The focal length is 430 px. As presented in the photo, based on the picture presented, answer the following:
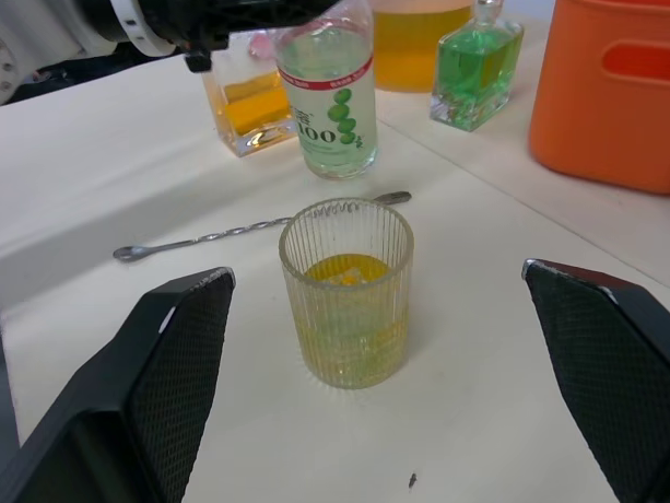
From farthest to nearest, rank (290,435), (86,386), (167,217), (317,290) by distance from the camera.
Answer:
(167,217), (290,435), (317,290), (86,386)

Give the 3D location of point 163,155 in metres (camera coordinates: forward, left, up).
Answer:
(0.458, 0.184, 0.103)

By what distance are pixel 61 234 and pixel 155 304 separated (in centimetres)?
36.7

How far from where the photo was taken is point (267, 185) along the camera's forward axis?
0.410 m

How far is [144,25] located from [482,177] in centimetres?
30.2

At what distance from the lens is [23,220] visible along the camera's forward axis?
0.390m

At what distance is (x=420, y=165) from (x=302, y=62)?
0.161 meters

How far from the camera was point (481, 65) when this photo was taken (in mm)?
415

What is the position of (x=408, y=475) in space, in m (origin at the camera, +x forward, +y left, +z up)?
(0.224, -0.038, -0.117)

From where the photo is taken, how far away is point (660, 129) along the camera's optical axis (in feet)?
1.051

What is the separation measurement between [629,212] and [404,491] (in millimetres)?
300

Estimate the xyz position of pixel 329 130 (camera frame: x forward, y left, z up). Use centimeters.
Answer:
(36.0, 0.5, 10.2)

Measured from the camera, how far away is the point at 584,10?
29.7 centimetres

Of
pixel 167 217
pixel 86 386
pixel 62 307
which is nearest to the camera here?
pixel 86 386

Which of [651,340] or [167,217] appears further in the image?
[167,217]

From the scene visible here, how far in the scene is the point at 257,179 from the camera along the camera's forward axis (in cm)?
41.7

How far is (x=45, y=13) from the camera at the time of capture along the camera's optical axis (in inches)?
9.01

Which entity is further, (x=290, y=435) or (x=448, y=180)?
(x=448, y=180)

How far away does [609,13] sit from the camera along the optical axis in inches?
11.31

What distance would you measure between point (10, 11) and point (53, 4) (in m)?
0.020

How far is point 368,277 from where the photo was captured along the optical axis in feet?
0.838

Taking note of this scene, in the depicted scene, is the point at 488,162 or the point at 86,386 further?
the point at 488,162

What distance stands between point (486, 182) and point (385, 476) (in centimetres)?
27.8
